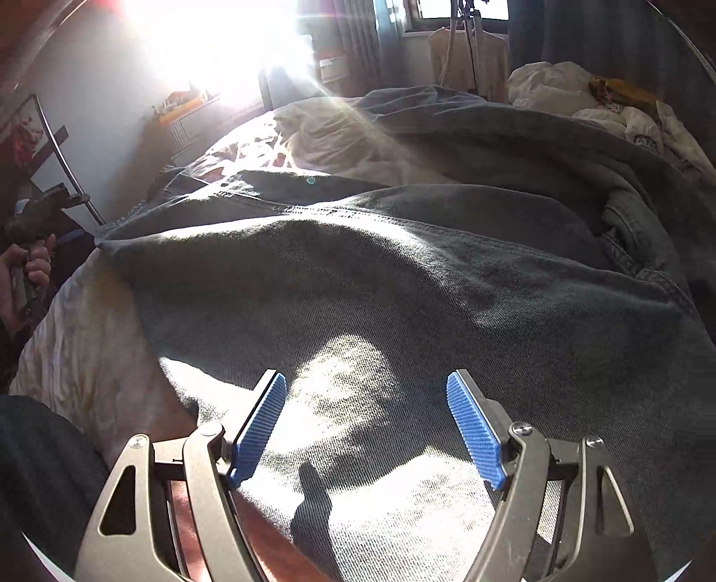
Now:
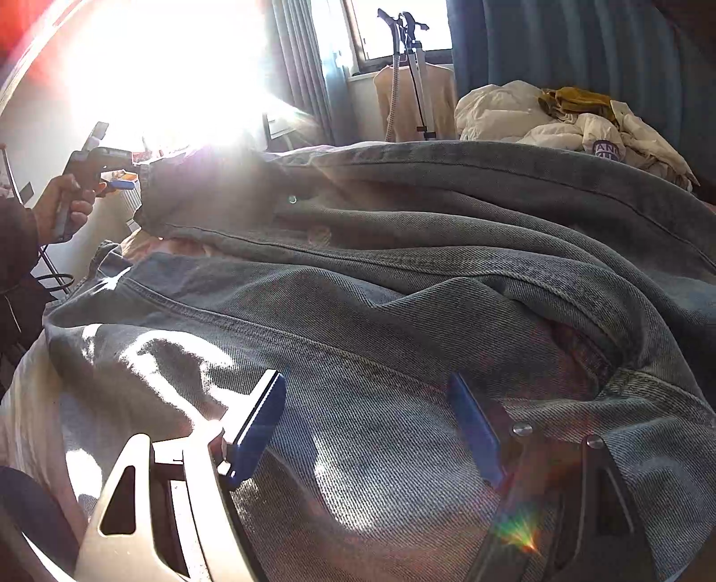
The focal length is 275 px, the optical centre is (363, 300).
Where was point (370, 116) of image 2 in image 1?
[422, 73]
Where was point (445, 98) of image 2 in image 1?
[498, 66]
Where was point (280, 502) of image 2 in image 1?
[445, 336]
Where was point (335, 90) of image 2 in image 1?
[387, 44]
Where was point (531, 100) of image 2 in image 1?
[582, 83]
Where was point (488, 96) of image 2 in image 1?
[542, 72]
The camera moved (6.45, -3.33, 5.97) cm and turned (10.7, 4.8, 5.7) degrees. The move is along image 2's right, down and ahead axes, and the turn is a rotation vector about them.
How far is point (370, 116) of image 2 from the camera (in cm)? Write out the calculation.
Same point in image 1: (422, 73)
Lens distortion: too large to triangulate
Depth by eye ≈ 128.0 cm
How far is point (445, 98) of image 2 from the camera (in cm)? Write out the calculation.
Same point in image 1: (498, 66)
Lens distortion: too large to triangulate
Depth by eye ≈ 95.2 cm
